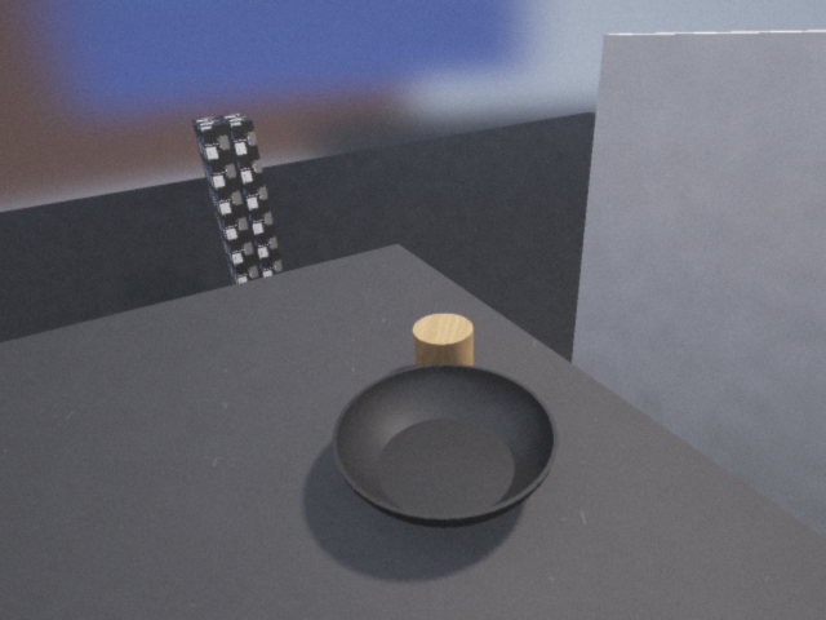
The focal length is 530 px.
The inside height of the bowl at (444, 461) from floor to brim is 3.1 cm.
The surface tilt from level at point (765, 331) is 90 deg.
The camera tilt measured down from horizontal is 29 deg.
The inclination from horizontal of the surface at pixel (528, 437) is 48 deg.
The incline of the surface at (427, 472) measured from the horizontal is 0 deg.
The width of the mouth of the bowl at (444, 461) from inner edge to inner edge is 13.7 cm.
